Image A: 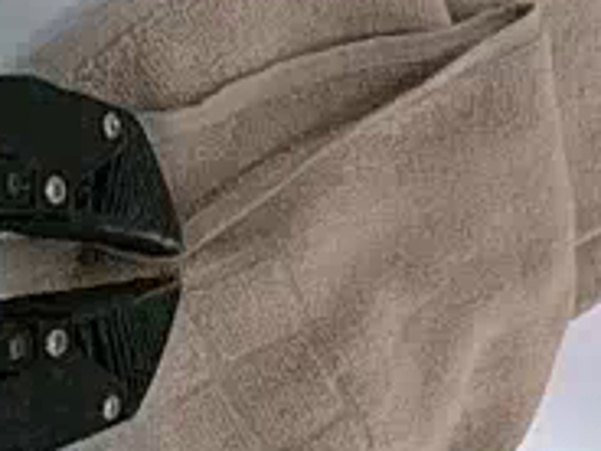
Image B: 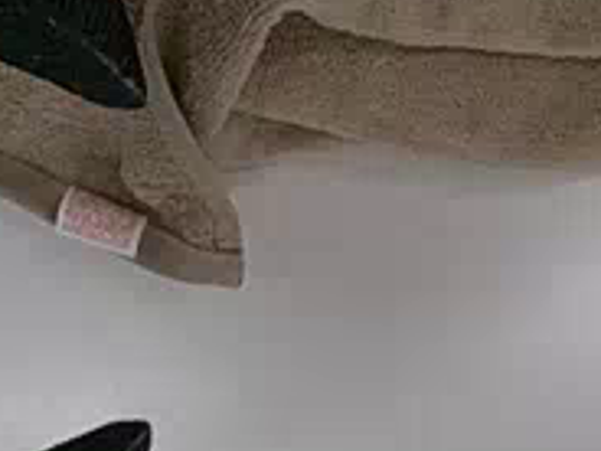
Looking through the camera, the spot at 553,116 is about 27.7 cm away.
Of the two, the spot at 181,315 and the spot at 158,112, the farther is the spot at 181,315.
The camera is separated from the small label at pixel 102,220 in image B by 26.2 cm.
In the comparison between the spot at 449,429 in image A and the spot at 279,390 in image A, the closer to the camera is the spot at 279,390 in image A.
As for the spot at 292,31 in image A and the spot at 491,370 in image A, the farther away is the spot at 491,370 in image A.
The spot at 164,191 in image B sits 26.3 cm from the camera.
